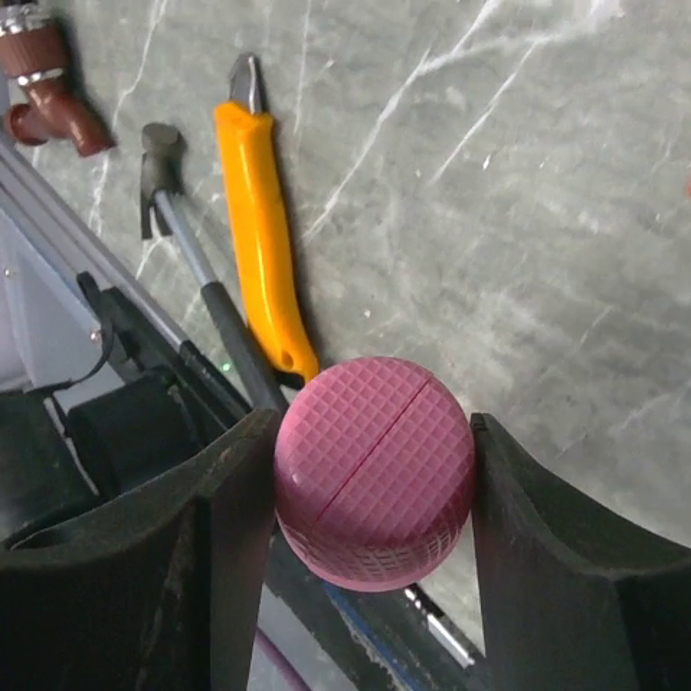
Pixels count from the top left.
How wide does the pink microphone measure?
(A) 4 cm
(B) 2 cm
A
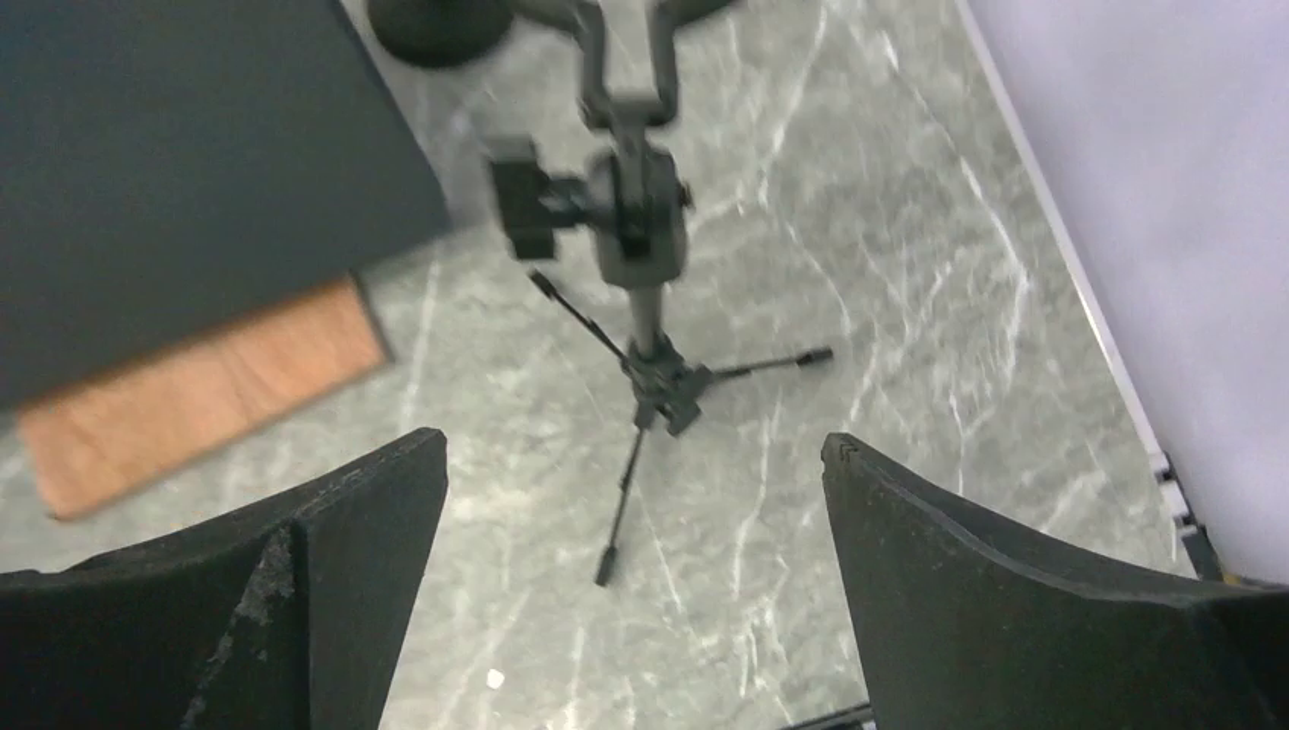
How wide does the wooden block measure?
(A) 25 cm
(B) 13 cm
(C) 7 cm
C
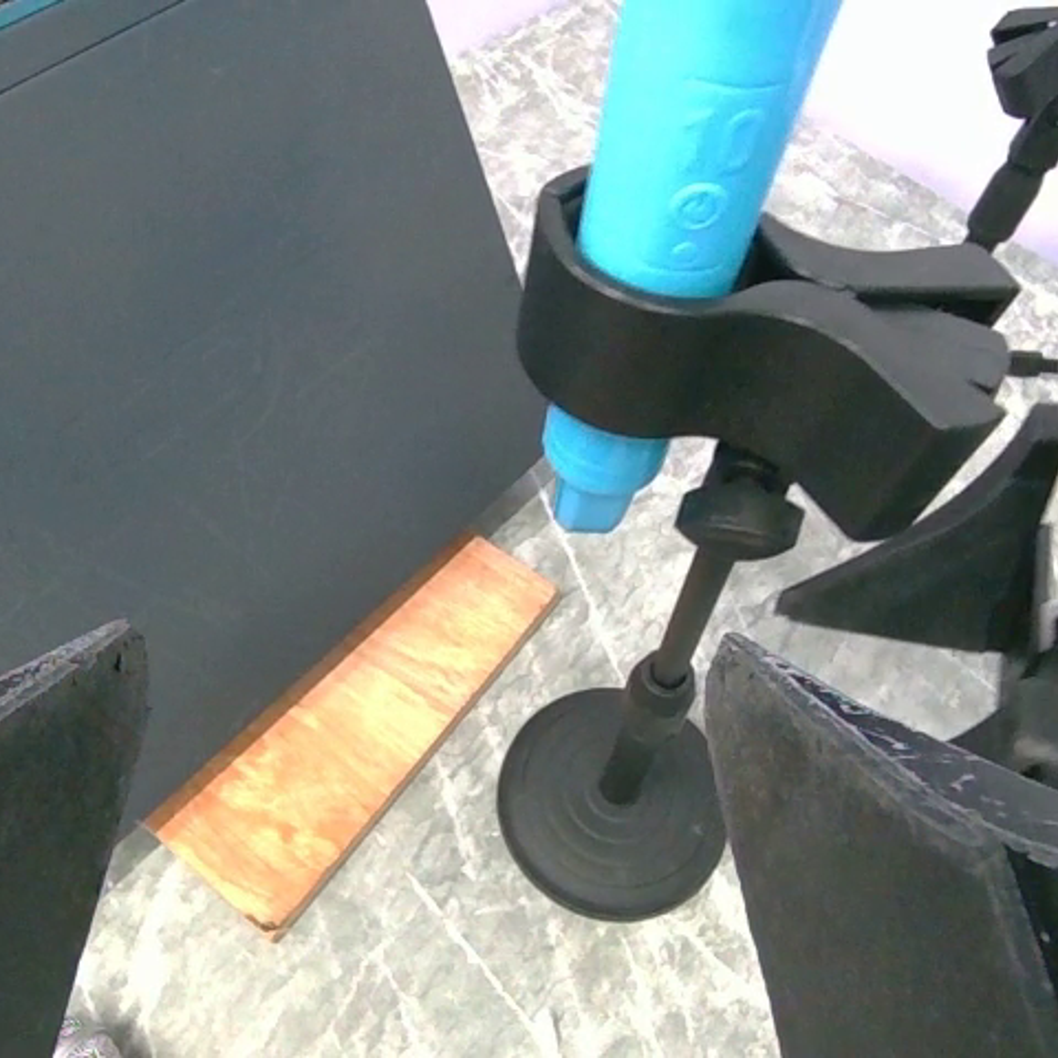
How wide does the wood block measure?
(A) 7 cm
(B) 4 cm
A
